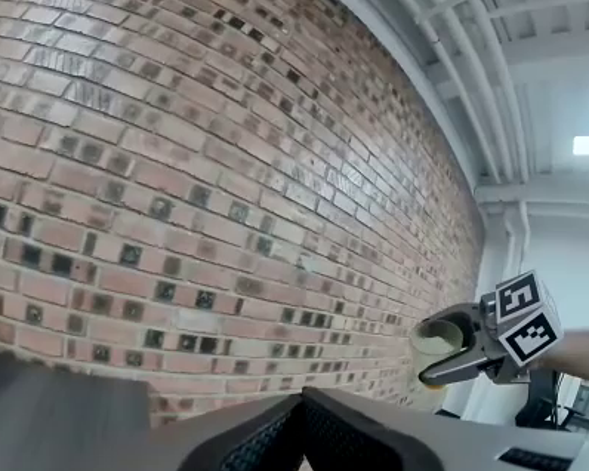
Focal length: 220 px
> What's the spatial distance between the point at (314,385) and the cup at (437,339) (m)?
0.636 meters
> depth of the cup at (437,339)
[m]
0.273 meters
> Need depth of the point at (210,354) from the camera. [m]
0.527 meters
> Please report the distance between the lens and the point at (463,171). [m]
1.665 meters
> What's farther from the viewpoint: the point at (111,256) or the point at (330,368)?
The point at (330,368)
